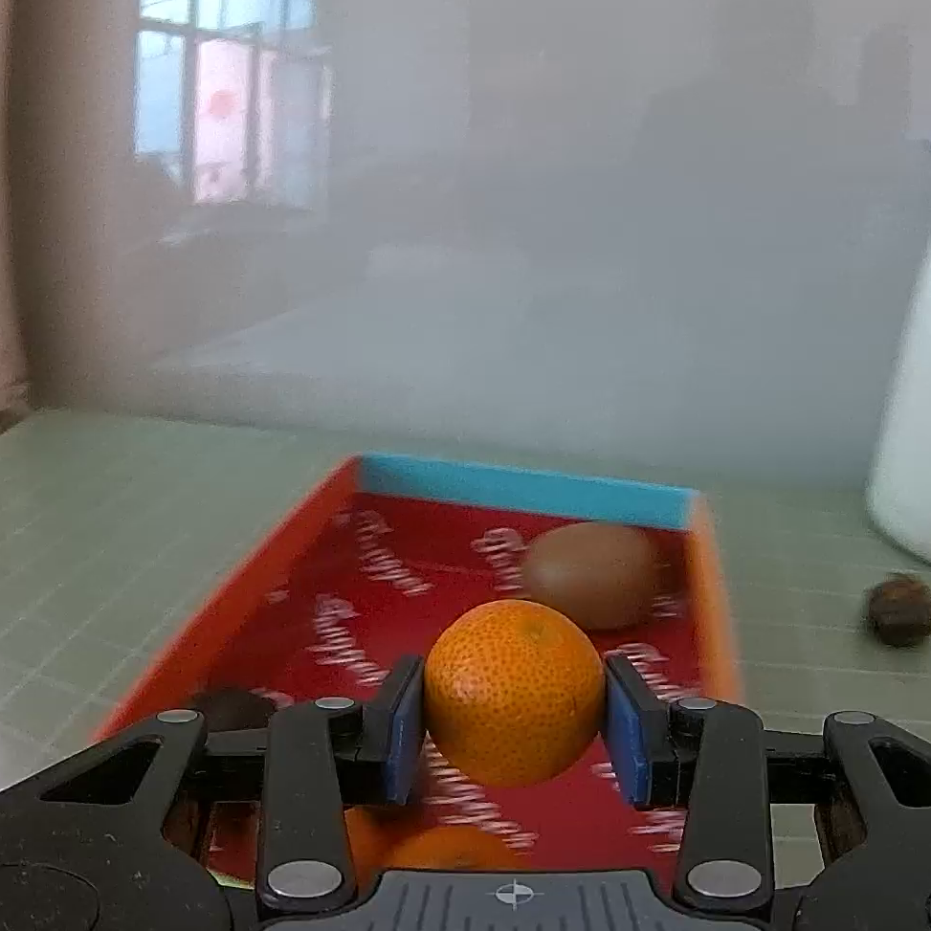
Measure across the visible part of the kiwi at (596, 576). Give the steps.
Real size ≈ 6.6 cm
Edges: (521, 562), (666, 589)
Size in pixels = √((666 − 521)² + (589 − 562)²) = 147 px
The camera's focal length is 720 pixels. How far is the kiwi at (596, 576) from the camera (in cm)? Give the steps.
Depth = focal length × real size ÷ size in pixels = 720 × 6.6 ÷ 147 = 32.3 cm
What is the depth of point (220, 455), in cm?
48.4
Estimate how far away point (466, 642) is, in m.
0.129
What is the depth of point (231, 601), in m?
0.235
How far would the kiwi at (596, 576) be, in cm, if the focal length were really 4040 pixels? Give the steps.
Depth = focal length × real size ÷ size in pixels = 4040 × 6.6 ÷ 147 = 181.4 cm
